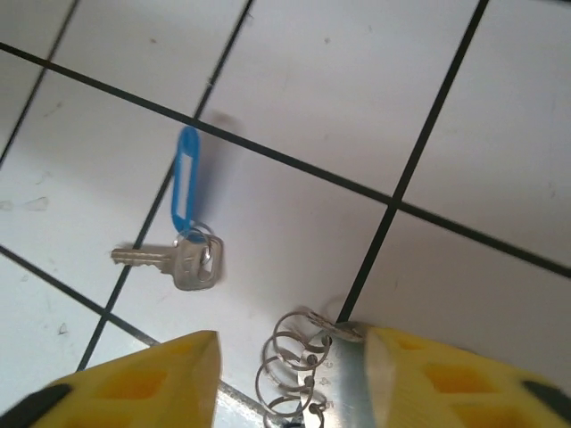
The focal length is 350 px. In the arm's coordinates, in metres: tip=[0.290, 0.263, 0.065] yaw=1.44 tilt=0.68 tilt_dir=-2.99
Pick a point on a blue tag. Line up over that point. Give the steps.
Blue tag: at (187, 156)
Where the gripper would land: (320, 324)
Offset right in the picture: about -0.049 m
Offset up in the picture: about 0.069 m
Picture right, in the arm's axes = (cos(yaw), sin(yaw)) = (cos(1.44), sin(1.44)) = (0.130, 0.991)
Picture up, in the arm's axes = (-sin(yaw), cos(yaw)) = (-0.991, 0.130)
Move = offset right * picture right + offset up * picture up = -0.049 * (0.130, 0.991) + 0.069 * (-0.991, 0.130) = (-0.075, -0.040) m
Goal = tip + move = (0.290, 0.263) + (-0.075, -0.040) = (0.215, 0.223) m
Distance to move = sqrt((-0.075)^2 + (-0.040)^2) = 0.085 m
Already lined up (within 0.02 m)? 0.085 >= 0.02, so no
